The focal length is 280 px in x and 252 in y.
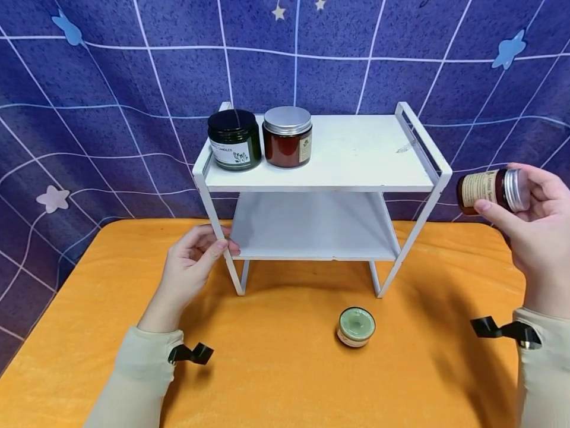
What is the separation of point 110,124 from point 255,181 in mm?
352

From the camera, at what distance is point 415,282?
23.61 inches

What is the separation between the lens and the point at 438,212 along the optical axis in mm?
687

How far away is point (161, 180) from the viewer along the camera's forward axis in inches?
24.60

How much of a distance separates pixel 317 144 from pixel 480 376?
19.72 inches

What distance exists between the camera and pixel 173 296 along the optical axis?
39.1 cm

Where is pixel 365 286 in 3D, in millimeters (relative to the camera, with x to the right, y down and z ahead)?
(169, 169, 593)

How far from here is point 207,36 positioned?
40.1 cm

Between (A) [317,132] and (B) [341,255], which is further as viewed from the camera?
(B) [341,255]

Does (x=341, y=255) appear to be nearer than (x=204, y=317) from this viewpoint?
Yes

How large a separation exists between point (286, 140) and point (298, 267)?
0.36 metres

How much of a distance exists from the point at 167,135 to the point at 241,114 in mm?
241

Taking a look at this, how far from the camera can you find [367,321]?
477 mm

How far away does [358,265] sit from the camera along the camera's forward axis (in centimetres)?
63.1

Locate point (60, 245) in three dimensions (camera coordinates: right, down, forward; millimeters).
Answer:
(-522, 81, 669)

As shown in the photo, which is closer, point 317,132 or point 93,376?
point 317,132

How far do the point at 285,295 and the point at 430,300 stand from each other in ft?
0.96

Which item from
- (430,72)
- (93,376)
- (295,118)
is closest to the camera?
(295,118)

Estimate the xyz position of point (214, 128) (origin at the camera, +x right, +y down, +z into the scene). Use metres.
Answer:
(-0.081, -0.109, 0.328)

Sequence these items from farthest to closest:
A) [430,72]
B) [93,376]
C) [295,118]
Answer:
[93,376]
[430,72]
[295,118]

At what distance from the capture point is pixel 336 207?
1.766 ft

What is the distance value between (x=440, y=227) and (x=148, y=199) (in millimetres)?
718

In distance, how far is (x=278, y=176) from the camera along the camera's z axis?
1.158ft
